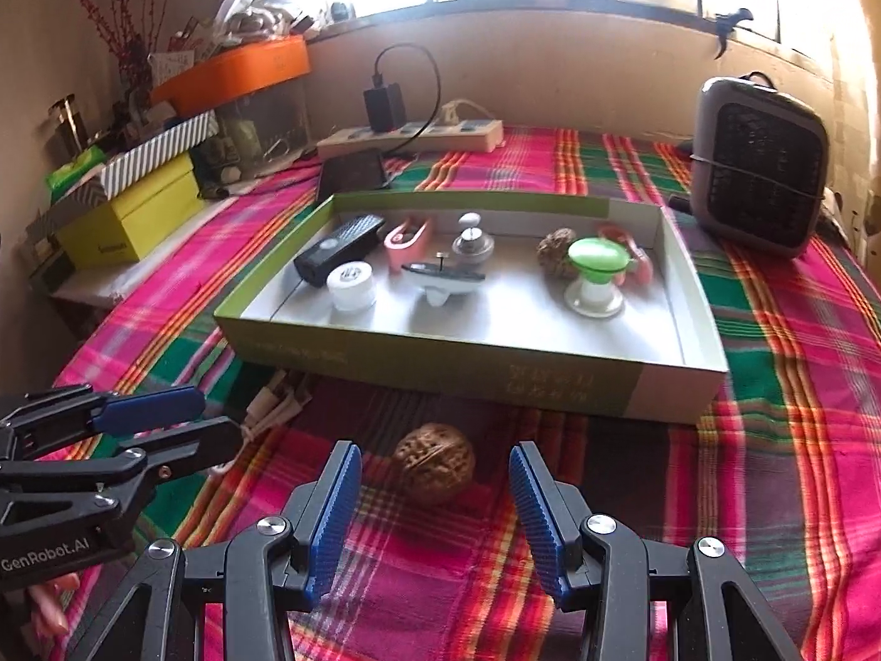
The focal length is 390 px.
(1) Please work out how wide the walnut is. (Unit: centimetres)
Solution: 2.8
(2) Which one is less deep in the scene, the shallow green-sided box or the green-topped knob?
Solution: shallow green-sided box
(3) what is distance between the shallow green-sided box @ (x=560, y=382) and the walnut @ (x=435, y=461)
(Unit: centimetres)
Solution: 5.7
